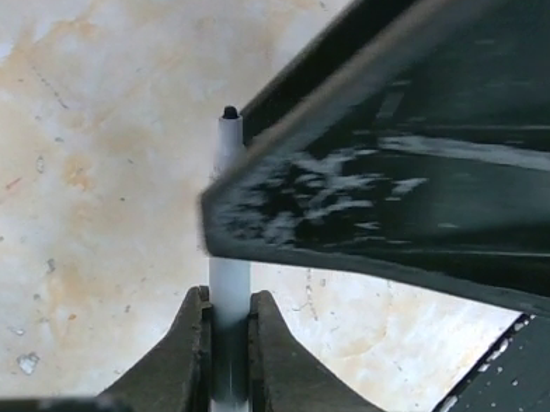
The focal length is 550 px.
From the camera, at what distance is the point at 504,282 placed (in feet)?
0.285

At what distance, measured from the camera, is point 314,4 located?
0.254 meters

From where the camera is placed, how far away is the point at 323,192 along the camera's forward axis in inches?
3.43

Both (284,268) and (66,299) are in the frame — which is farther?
(284,268)

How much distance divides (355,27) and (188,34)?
0.461 feet

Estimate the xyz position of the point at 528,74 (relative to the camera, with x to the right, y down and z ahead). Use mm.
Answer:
(33, -17, 75)

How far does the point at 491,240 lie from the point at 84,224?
18.1 centimetres

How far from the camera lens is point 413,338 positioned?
10.94 inches

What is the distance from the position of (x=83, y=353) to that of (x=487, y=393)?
0.207 m

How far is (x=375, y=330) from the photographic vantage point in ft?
0.891

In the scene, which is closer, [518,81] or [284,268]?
[518,81]

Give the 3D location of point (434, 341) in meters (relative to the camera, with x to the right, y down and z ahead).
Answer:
(0.080, 0.069, 0.281)

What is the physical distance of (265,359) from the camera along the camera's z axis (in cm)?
9.5

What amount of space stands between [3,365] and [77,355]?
0.102 feet

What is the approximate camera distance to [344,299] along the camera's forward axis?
26.6 cm

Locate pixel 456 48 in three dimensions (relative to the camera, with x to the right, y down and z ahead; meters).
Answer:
(0.023, -0.020, 0.073)

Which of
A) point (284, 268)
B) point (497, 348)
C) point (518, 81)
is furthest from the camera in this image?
point (497, 348)

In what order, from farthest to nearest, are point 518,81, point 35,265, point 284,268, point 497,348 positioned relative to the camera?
point 497,348
point 284,268
point 35,265
point 518,81

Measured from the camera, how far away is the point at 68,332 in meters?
0.229

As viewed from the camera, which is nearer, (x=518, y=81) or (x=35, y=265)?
(x=518, y=81)

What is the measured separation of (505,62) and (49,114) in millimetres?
194

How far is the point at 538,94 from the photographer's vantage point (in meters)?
0.076
